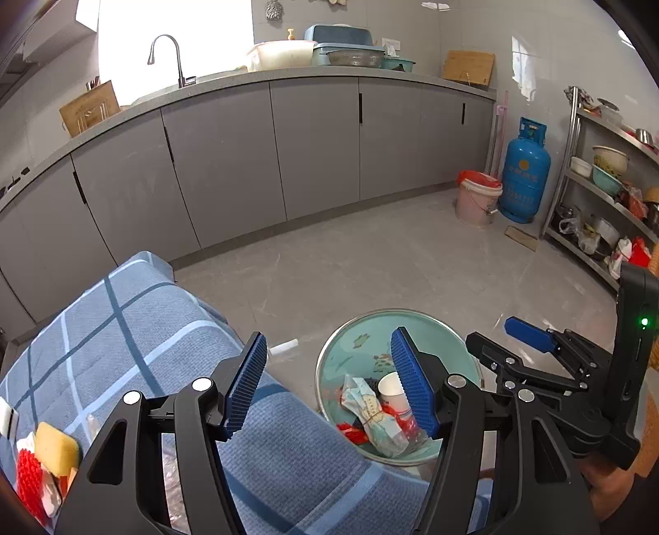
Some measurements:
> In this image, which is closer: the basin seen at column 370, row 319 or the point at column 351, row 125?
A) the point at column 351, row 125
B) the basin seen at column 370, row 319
B
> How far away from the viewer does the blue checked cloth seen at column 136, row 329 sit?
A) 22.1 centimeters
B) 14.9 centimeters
A
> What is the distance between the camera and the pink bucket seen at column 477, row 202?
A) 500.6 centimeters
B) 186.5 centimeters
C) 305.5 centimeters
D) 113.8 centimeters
D
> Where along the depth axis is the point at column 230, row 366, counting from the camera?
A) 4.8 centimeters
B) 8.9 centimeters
B
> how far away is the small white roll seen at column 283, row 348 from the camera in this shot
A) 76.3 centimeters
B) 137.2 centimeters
A
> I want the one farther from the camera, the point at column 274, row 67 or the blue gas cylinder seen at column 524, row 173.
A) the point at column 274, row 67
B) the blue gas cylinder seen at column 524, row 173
B
